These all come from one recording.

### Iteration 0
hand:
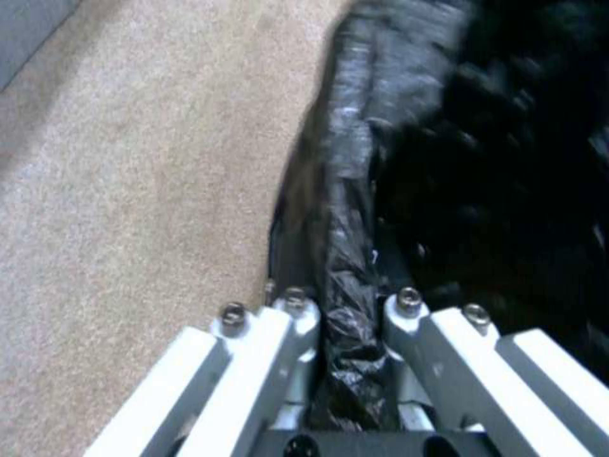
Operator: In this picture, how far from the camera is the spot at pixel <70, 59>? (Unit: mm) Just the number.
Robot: 366
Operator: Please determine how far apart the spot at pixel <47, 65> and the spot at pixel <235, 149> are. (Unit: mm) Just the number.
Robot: 227
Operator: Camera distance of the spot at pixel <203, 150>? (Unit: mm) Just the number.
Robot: 372
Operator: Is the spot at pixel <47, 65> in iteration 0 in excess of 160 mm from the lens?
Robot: yep
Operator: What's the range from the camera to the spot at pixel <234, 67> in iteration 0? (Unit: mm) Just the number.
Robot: 418

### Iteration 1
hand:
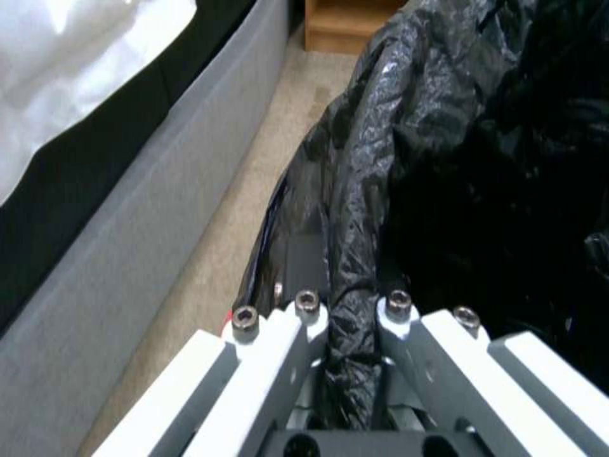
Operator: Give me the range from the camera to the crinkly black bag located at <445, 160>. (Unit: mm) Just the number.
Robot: 154
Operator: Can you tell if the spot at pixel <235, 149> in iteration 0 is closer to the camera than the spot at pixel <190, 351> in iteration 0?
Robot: nope
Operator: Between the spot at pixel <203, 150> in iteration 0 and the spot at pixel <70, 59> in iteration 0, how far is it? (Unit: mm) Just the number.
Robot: 179

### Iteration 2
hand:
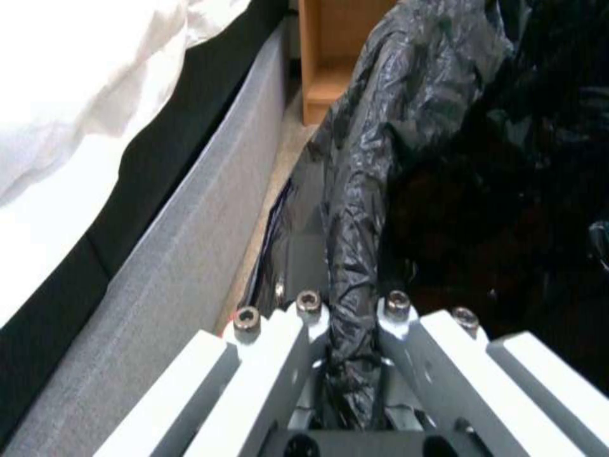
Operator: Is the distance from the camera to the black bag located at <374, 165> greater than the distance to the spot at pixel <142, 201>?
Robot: nope
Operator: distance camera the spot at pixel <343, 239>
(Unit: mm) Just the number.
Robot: 109
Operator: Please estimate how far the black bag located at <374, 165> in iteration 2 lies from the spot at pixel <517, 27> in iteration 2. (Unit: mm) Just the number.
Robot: 95
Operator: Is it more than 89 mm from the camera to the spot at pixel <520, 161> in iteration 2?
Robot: yep
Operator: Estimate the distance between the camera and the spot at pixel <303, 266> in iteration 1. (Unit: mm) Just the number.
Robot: 108
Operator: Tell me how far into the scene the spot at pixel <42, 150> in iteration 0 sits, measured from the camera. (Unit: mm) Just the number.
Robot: 329
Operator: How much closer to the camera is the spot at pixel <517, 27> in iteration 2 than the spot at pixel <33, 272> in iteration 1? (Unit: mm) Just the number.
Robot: 163
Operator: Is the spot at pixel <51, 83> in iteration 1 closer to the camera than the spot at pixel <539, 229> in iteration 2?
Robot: nope
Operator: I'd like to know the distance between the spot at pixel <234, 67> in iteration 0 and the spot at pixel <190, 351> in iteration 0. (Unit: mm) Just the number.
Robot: 393
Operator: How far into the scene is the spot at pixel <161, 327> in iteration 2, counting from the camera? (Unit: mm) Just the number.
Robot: 391
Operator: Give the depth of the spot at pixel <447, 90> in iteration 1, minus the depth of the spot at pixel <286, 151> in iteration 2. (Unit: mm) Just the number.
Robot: -736
